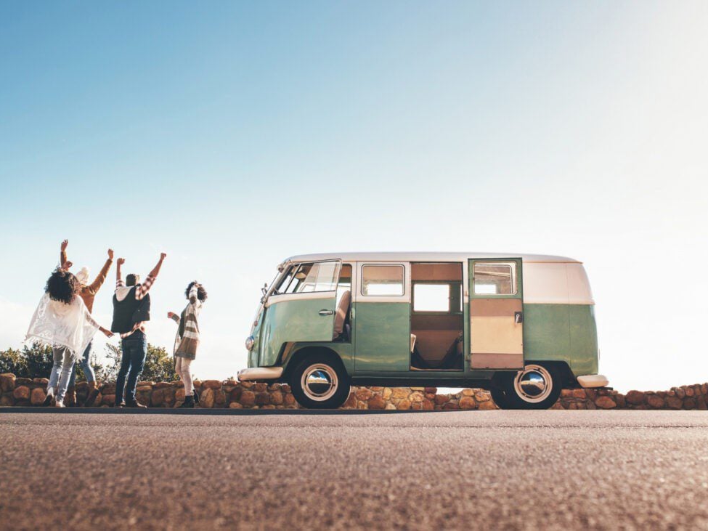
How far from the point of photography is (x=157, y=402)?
9452 mm

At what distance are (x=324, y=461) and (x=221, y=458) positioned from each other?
50 cm

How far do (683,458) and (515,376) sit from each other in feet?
17.5

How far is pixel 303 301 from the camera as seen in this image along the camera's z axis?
8.29m

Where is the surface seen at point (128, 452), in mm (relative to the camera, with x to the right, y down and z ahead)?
(-1146, 951, 3218)

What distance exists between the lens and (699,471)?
2.80 metres

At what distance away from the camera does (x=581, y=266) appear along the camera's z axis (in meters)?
8.63

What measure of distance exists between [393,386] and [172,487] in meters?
6.19

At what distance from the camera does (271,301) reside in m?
8.56

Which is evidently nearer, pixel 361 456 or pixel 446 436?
pixel 361 456

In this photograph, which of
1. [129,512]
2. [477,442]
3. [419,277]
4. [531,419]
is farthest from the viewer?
[419,277]

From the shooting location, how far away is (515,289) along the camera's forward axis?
8.45 meters

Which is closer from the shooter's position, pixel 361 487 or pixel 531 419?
pixel 361 487

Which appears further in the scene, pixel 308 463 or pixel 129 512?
pixel 308 463

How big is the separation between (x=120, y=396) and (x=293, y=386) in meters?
2.28

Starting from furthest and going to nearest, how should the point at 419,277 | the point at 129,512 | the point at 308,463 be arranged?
the point at 419,277 > the point at 308,463 > the point at 129,512

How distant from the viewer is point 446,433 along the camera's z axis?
4421 millimetres

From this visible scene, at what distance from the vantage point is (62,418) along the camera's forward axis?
5582 mm

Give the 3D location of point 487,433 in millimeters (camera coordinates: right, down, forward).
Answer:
(935, 1174, 4415)

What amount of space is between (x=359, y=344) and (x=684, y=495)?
240 inches

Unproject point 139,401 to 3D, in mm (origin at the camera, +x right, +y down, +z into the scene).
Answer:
(-3204, 2034, 9485)

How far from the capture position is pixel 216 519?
1957 mm

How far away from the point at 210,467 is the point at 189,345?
5813 mm
